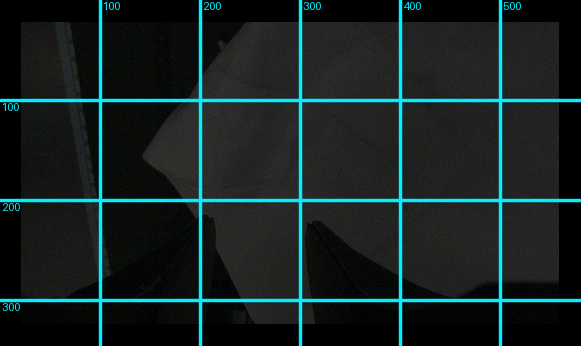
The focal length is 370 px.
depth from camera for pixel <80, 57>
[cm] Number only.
21.7

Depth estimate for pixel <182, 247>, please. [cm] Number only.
10.7

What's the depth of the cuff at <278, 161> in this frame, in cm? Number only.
21.2

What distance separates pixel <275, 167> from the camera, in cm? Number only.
21.4

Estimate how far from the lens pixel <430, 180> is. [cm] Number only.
21.3

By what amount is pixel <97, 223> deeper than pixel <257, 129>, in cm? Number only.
6.7

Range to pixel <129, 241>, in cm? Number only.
26.6

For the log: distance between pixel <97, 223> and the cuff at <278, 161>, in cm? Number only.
15.7

